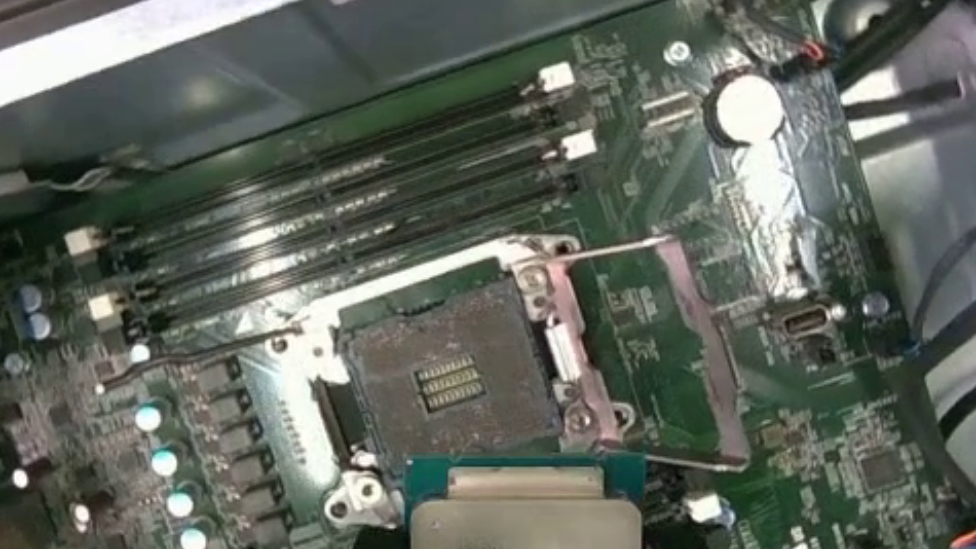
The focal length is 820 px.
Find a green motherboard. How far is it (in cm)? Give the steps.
Position in the image: (541, 249)
Edge pixels: (47, 529), (895, 286)
Size in pixels = √((895 - 47)² + (529 - 286)²) = 882 px
Real size ≈ 28.5 cm
Depth = focal length × real size / size in pixels = 820 × 28.5 / 882 = 26.5 cm
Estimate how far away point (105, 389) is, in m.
0.259
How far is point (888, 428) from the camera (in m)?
0.261
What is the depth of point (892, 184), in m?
0.270
